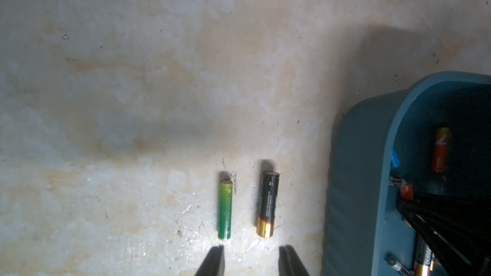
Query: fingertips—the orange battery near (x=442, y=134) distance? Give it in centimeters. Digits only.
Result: 22.5
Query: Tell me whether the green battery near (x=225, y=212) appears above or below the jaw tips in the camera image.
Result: above
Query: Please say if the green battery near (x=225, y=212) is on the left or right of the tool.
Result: left
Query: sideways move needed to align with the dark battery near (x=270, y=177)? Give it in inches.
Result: 0.4 right
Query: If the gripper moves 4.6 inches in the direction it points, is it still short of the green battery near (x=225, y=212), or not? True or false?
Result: false
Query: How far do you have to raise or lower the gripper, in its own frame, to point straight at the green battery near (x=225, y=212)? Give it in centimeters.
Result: 2.7 down
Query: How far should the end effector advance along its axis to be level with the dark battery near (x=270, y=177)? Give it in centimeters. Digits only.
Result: 6.6
